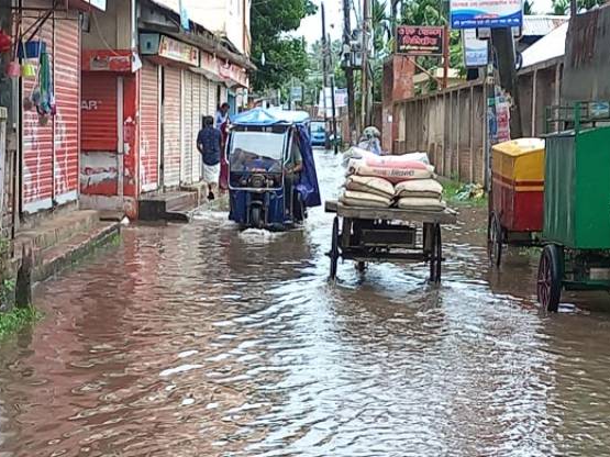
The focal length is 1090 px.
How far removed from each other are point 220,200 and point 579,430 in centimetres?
1865

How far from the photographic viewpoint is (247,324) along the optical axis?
32.1 feet

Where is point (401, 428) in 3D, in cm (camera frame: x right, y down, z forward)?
(57, 119, 642)

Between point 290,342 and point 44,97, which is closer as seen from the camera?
point 290,342

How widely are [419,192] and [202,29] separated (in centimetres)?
1348

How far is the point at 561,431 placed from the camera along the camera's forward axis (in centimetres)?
642

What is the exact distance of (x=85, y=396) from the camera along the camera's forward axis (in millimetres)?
7168

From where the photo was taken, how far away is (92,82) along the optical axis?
19292 mm

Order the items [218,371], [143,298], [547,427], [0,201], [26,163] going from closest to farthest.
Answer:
[547,427] < [218,371] < [0,201] < [143,298] < [26,163]

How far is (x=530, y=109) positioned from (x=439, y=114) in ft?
39.0

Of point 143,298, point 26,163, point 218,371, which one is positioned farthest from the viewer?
point 26,163

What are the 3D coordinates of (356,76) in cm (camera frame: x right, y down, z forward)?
(348, -1024, 7311)

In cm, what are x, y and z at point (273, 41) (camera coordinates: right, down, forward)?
(-124, -734, 4269)

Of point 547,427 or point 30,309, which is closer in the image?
point 547,427

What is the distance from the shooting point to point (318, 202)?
18836mm

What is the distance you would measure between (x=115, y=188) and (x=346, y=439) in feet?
45.0

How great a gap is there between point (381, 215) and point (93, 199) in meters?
8.83

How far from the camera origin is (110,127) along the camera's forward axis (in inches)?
760

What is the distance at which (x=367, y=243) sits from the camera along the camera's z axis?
1209 cm

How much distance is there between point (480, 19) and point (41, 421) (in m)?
13.0

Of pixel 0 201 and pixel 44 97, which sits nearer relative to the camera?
pixel 0 201

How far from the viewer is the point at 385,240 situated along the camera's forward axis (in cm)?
1207

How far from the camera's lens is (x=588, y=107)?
1194 centimetres
